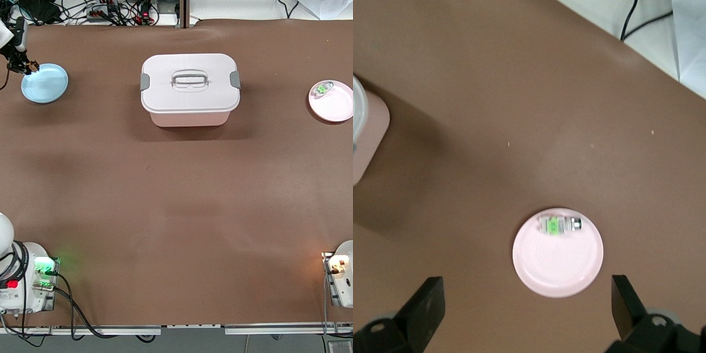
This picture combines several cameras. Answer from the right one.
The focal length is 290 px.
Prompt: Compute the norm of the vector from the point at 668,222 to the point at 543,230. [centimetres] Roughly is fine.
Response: About 27 centimetres.

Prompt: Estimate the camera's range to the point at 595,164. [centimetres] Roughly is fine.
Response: About 57 centimetres.

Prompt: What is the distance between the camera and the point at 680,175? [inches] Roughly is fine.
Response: About 23 inches.

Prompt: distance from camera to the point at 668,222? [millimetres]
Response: About 585 millimetres.

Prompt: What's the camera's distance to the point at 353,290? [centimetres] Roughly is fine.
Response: About 59 centimetres.

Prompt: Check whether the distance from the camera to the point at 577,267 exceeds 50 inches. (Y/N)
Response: N.

